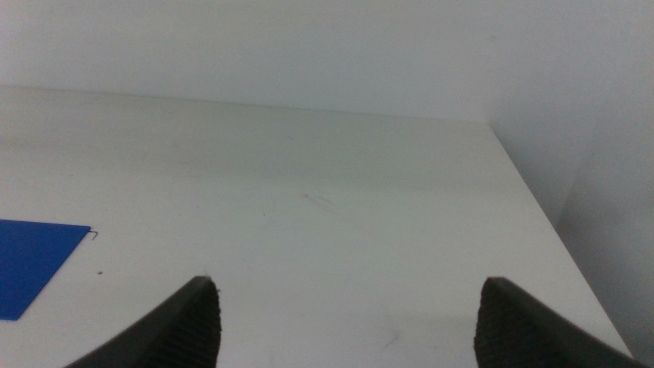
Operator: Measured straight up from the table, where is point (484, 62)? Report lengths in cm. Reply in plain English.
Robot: Relative to the table, the height of point (484, 62) is 8.6 cm.
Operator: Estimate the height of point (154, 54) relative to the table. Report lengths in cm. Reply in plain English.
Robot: Point (154, 54) is 6.9 cm above the table.
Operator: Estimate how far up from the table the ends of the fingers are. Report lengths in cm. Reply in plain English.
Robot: The tool tip's height over the table is 15.2 cm.
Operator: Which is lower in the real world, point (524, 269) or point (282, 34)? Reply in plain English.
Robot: The one that's lower is point (524, 269).
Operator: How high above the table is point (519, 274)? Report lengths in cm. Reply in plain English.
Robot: Measured up from the table, point (519, 274) is at 0.0 cm.
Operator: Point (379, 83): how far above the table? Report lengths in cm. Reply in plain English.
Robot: Measured up from the table, point (379, 83) is at 5.0 cm.
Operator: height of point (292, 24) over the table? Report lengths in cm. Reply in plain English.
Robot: Point (292, 24) is 11.9 cm above the table.
